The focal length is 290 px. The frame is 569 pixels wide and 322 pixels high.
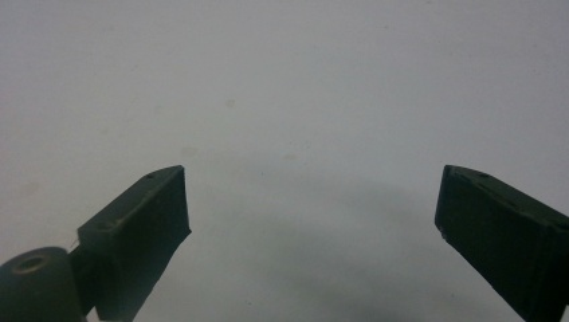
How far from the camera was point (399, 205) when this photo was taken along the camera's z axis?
0.14m

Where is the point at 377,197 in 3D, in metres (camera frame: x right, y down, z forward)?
(0.048, 0.019, 0.148)

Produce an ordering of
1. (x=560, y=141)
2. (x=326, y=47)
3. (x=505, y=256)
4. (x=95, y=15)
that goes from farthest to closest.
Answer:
(x=95, y=15), (x=326, y=47), (x=560, y=141), (x=505, y=256)

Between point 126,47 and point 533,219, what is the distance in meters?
0.28

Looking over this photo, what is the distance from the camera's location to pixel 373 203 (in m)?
0.15

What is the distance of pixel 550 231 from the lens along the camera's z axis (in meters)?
0.06

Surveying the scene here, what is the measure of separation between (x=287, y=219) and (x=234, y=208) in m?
0.03

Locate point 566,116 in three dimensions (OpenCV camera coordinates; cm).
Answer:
(16.5, -2.6, 17.0)

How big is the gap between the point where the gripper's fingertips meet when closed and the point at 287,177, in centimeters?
4.7

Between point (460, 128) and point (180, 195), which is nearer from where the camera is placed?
point (180, 195)

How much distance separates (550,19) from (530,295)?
26.0cm

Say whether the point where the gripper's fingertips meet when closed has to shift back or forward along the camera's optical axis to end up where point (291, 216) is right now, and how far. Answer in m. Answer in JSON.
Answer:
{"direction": "forward", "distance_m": 0.033}

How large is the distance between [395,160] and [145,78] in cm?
18.2

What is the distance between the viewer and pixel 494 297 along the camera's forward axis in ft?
0.39

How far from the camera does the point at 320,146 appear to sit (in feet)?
0.55

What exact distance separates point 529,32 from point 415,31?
0.08 meters

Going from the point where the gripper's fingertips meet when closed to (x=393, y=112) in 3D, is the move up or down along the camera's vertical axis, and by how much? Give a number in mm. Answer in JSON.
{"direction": "up", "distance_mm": 37}

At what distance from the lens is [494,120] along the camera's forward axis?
6.76 inches

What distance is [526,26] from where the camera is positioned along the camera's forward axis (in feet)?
0.73

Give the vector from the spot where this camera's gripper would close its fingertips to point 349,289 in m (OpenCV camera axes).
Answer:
(0.019, 0.048, 0.012)

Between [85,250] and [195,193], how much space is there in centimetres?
9.6

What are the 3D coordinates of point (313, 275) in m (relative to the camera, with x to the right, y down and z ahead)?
(0.013, 0.051, 0.128)

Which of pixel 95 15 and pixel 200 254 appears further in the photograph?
pixel 95 15

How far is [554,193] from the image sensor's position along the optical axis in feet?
0.47

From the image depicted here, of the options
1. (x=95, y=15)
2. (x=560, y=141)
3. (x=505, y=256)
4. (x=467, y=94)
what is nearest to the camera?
(x=505, y=256)

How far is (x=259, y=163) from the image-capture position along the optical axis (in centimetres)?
16.5

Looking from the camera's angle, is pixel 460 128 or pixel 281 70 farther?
pixel 281 70
